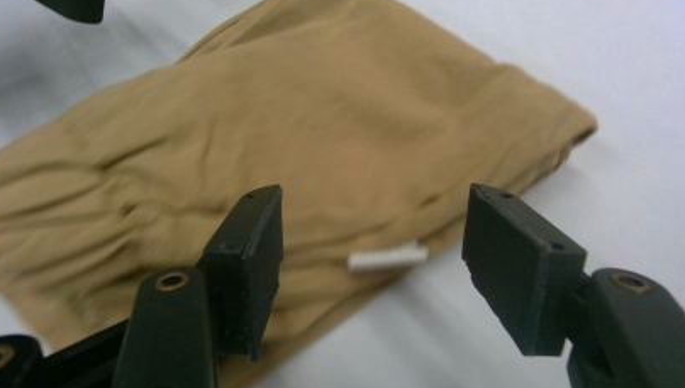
Where in the image can you see a tag? Answer in JSON. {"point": [387, 258]}
Locate the can and estimate the distance from the camera (centimetres). Answer in JSON. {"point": null, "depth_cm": null}
